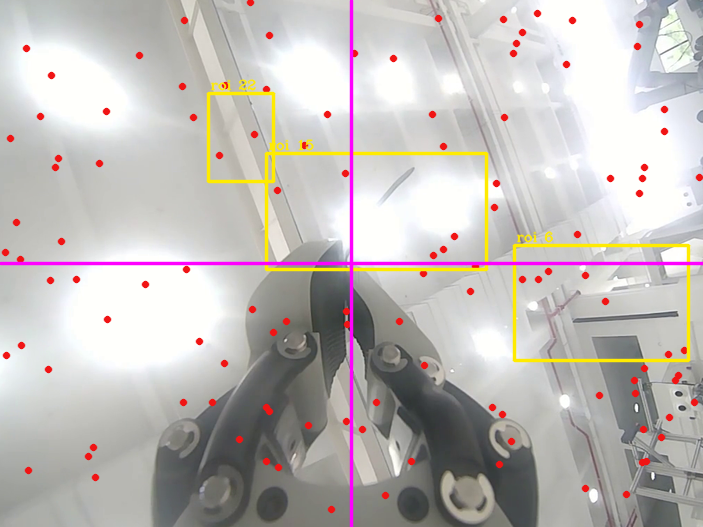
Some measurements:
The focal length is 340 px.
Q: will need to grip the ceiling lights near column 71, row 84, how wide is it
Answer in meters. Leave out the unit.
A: 1.28
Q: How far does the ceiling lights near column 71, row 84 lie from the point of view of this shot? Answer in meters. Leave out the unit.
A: 4.23
